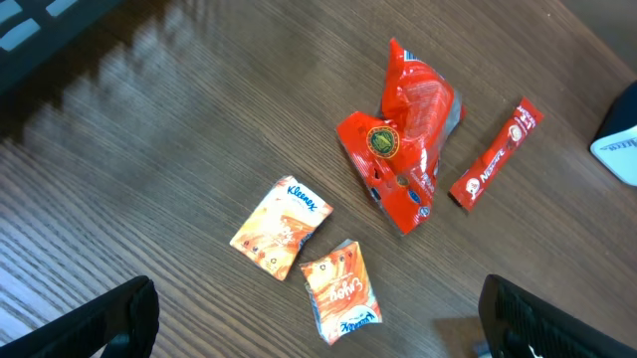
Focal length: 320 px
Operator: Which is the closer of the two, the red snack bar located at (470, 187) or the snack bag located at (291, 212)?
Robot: snack bag
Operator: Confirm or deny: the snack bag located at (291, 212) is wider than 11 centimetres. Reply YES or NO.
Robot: NO
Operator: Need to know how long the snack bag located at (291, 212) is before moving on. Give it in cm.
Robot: 7.0
